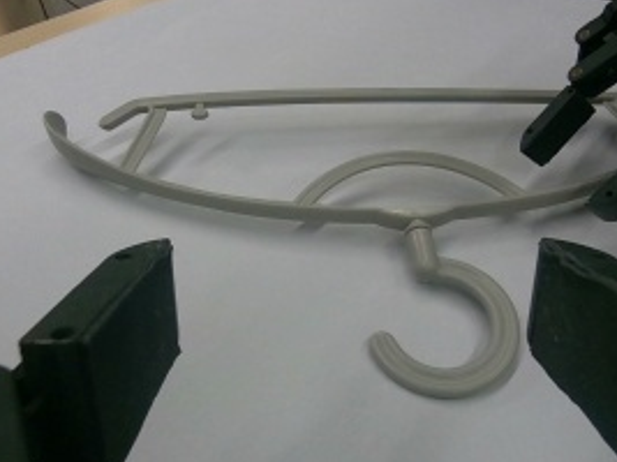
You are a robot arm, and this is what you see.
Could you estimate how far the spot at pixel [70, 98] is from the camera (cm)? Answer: That's 36.3 cm.
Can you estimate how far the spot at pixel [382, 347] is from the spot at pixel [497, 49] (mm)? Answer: Just about 305 mm.
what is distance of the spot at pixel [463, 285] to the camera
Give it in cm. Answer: I'd estimate 23.0 cm.
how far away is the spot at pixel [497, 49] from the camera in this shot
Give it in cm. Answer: Roughly 40.8 cm from the viewpoint.
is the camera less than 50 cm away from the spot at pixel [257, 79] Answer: yes
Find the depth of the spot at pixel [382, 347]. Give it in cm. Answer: Around 21.1 cm.
